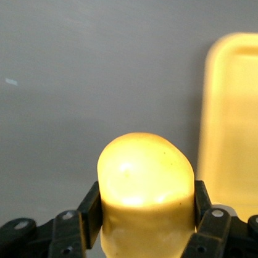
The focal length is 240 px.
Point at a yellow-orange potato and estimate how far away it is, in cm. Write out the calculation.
Position in the image: (146, 200)
Endpoints: (100, 197), (194, 193)
Size in pixels = sqrt((194 - 100)**2 + (197 - 193)**2) = 94 px
True size ~ 5.5 cm
Distance = focal length * true size / size in pixels = 240 * 5.5 / 94 = 14.0 cm
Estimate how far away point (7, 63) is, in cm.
32.0
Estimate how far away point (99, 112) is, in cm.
32.8
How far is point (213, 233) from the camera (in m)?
0.098
